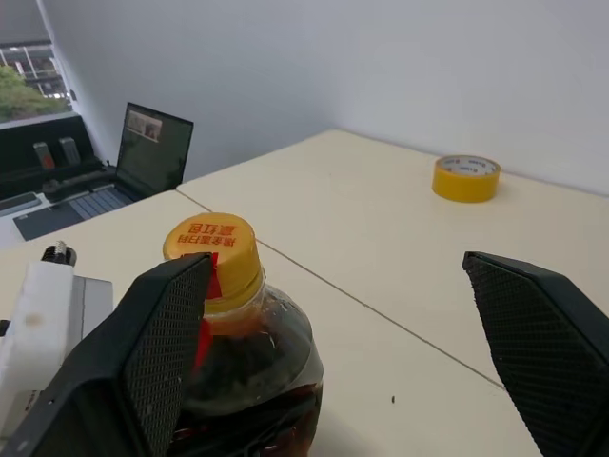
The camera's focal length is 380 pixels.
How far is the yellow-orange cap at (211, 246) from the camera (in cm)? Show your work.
Physical span ≈ 3.5 cm
Endpoints: (190, 218), (250, 298)
Apparent span = √((250 - 190)² + (298 - 218)²) = 100 px
Depth = focal length · physical span / apparent span = 380 · 3.5 / 100 = 13.3 cm
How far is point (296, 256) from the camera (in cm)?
42.7
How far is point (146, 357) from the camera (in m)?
0.063
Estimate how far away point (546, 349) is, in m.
0.070
